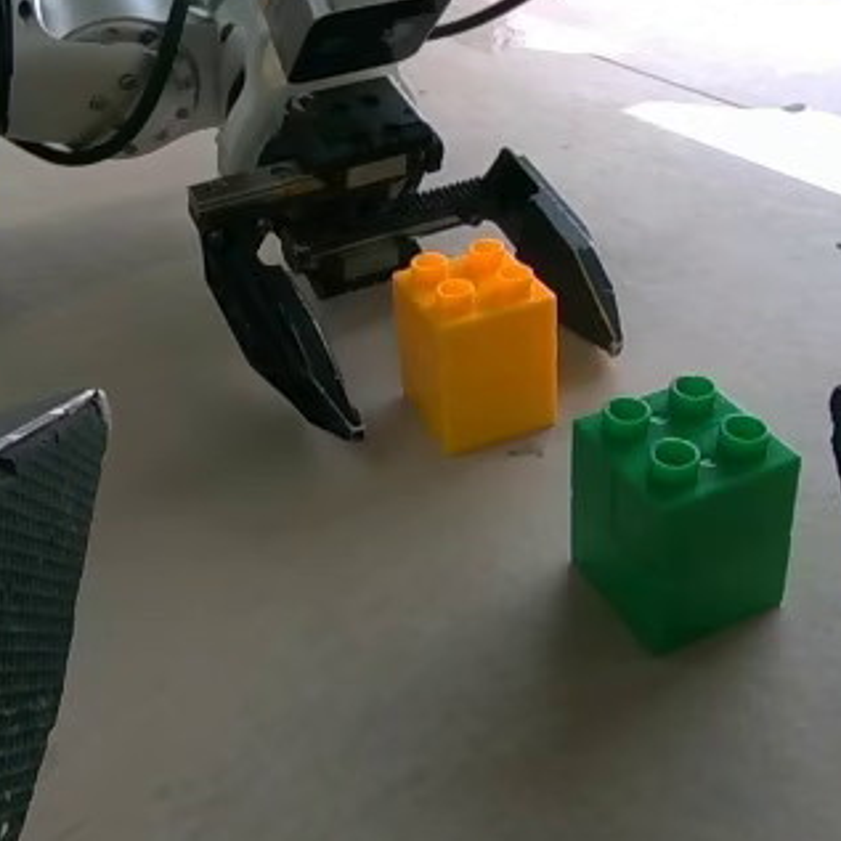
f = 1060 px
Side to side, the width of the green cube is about 2 inches.
